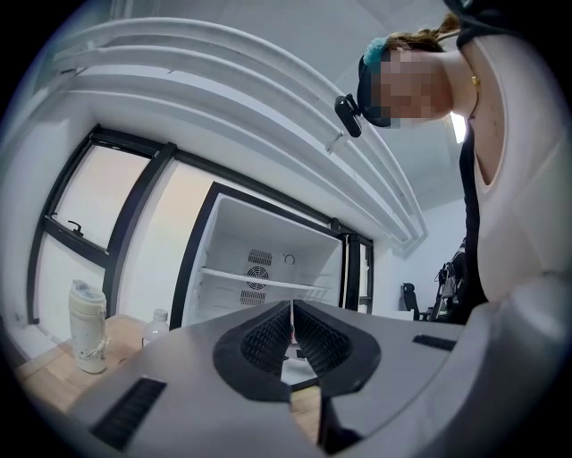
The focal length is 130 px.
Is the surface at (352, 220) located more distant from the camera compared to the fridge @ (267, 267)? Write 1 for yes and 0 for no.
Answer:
1
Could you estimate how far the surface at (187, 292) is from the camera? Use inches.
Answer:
7.5in
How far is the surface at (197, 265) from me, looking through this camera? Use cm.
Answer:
21.3cm
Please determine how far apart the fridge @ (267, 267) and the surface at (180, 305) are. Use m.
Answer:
0.324m
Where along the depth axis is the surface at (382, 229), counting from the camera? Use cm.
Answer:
161.5cm
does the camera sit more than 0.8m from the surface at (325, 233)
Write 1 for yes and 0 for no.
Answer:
0
